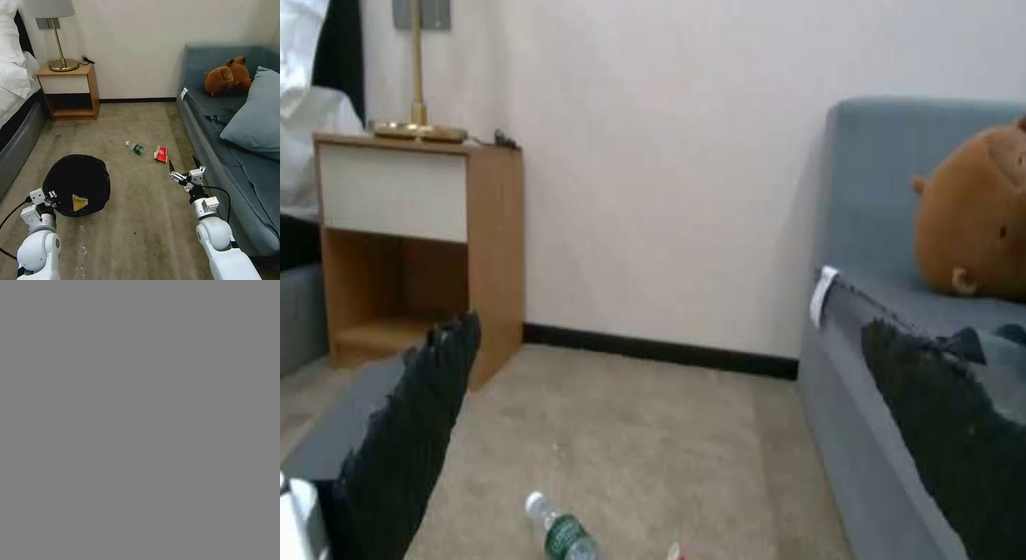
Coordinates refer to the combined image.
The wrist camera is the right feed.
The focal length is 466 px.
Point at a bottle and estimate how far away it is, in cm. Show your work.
Location: (567, 550)
Edge pixels: (542, 550), (585, 529)
Size in the image = √((585 − 542)² + (550 − 529)²) = 48 px
True size ≈ 6.5 cm
Depth = focal length × true size ÷ size in the image = 466 × 6.5 ÷ 48 = 63.1 cm
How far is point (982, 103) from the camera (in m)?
1.038
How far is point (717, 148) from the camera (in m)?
1.275
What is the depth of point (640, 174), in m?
1.322
